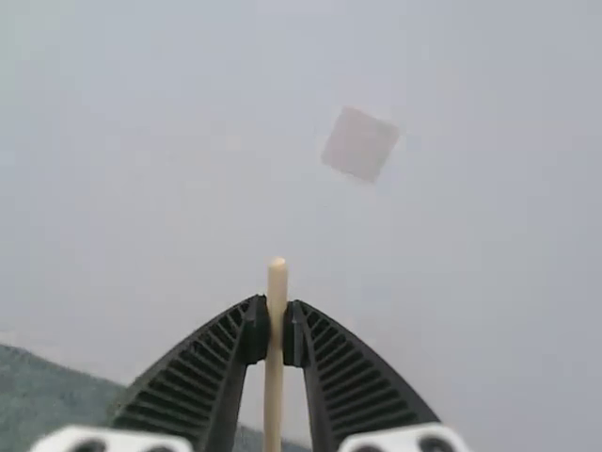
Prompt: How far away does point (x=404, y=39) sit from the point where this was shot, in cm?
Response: about 39.5 centimetres

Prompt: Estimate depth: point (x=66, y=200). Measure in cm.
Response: about 47.2 centimetres

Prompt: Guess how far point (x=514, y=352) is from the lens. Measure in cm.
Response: about 46.2 centimetres

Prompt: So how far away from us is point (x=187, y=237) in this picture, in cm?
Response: about 46.6 centimetres

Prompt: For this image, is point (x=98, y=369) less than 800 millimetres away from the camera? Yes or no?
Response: yes

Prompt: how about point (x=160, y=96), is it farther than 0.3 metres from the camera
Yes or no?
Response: yes

